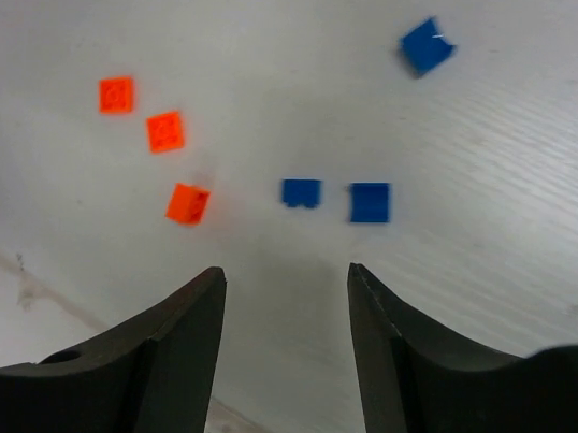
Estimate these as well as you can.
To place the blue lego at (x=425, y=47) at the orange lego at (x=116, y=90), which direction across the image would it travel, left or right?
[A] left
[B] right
A
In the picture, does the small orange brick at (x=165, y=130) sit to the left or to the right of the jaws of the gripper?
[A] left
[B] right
A
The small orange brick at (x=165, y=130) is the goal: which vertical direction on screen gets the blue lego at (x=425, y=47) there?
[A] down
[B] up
A
